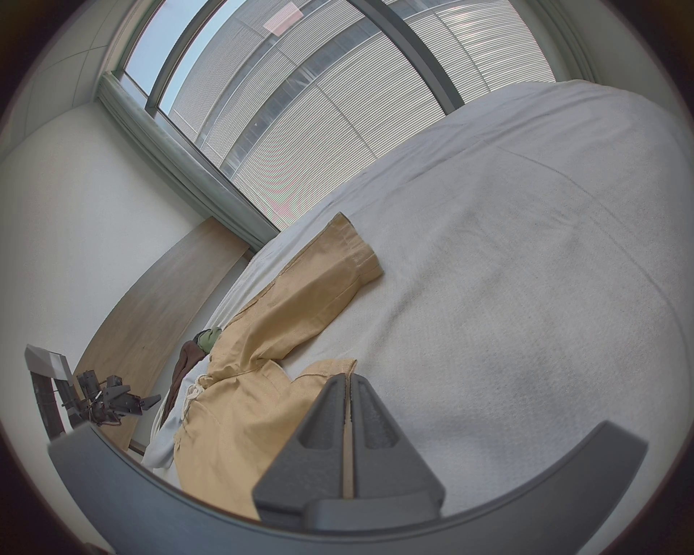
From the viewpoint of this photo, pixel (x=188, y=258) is 38.8 inches away.
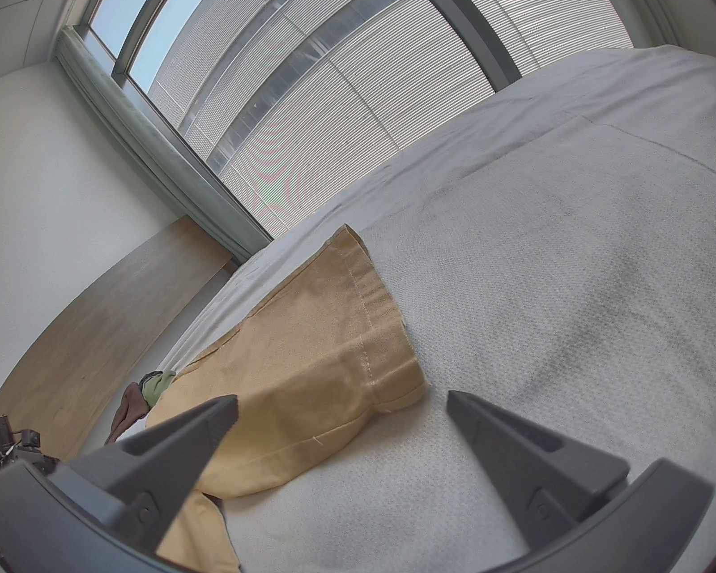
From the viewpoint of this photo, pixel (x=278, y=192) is 46.3 inches away.
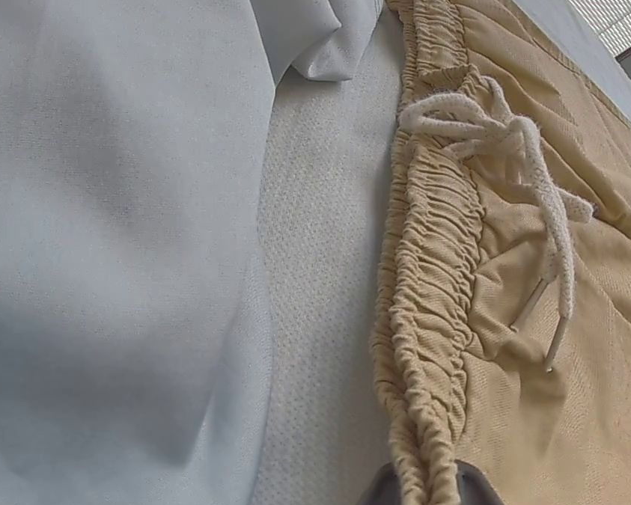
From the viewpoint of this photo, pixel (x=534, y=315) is 4.6 inches away.
